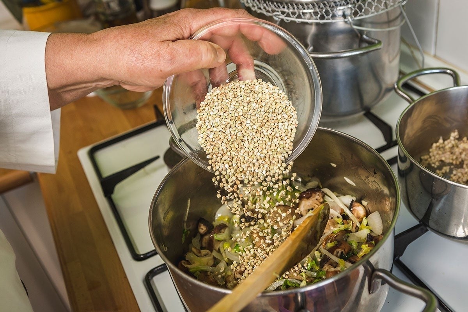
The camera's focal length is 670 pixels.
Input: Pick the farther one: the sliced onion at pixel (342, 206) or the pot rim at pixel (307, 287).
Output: The sliced onion
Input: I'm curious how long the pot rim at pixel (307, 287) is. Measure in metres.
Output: ~0.200 meters
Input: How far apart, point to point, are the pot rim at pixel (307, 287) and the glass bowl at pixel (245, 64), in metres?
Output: ~0.238 meters
